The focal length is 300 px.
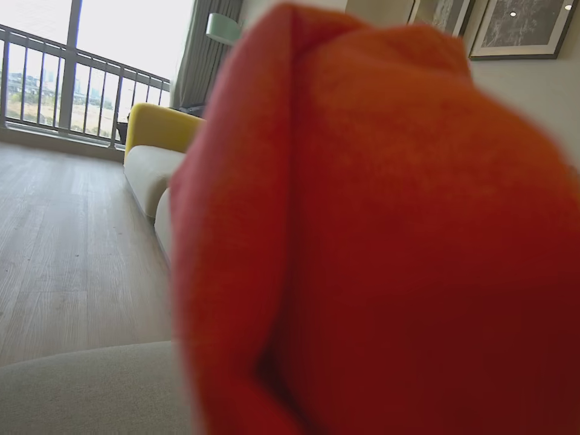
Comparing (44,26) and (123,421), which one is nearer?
(123,421)

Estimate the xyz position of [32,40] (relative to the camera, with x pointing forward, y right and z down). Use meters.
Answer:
(2.498, -2.034, -1.407)

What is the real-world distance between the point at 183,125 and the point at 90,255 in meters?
1.346

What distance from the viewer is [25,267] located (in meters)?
1.055

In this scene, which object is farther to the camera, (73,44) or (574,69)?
(73,44)

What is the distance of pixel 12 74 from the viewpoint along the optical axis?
2497 mm

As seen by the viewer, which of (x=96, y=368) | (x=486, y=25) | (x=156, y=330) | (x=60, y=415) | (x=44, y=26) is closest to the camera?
(x=60, y=415)

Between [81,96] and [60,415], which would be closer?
[60,415]

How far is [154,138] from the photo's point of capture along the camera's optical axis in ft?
7.407

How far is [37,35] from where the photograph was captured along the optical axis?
8.235ft

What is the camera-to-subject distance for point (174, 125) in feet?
7.437

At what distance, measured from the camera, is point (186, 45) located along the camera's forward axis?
2.806m

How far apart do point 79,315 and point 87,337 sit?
9.8 centimetres

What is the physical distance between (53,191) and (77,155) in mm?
1020

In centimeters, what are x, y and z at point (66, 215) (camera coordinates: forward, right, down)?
(148.6, -103.0, -0.7)

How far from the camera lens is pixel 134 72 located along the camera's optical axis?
2.876m

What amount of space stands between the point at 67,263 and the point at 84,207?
1.931 ft

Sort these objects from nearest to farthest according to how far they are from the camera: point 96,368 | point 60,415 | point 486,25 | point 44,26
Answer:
point 60,415 → point 96,368 → point 486,25 → point 44,26

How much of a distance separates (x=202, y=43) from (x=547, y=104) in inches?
110.42

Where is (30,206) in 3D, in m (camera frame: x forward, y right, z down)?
(1.500, -1.203, -0.052)

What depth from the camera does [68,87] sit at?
269.4cm

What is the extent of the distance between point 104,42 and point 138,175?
5.885ft

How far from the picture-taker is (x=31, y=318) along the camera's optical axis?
854 mm
